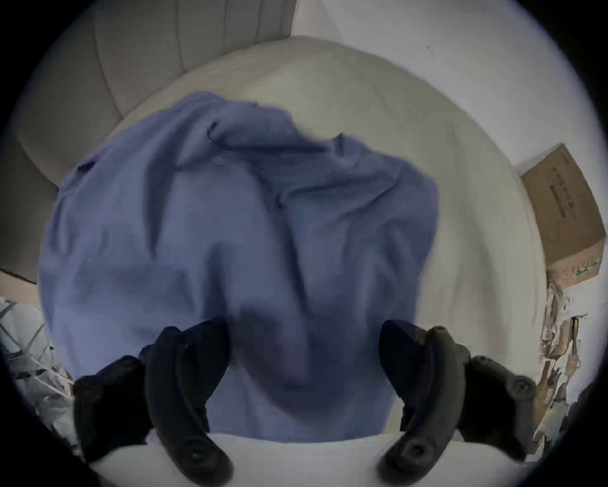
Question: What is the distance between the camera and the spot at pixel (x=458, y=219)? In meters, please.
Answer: Around 0.168 m

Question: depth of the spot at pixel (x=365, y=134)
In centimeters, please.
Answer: Around 18.2 cm

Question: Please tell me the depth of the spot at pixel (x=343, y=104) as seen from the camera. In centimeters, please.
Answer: Around 20.0 cm

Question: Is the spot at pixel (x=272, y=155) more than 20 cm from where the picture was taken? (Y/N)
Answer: N

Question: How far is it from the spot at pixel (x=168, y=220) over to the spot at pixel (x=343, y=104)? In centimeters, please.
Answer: Around 25.5 cm

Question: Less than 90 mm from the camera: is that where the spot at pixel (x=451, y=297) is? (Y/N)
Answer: N

